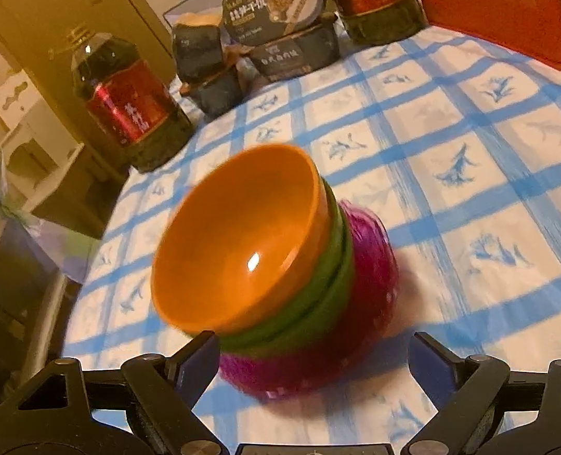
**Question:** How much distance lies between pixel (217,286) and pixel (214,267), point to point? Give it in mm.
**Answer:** 17

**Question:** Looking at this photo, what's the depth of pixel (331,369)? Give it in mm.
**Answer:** 256

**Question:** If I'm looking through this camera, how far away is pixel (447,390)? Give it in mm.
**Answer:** 90

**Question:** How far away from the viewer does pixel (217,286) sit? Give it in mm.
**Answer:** 311

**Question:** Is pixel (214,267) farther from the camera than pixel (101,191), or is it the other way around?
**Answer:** pixel (101,191)

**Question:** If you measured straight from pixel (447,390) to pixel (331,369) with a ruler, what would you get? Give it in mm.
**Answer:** 175

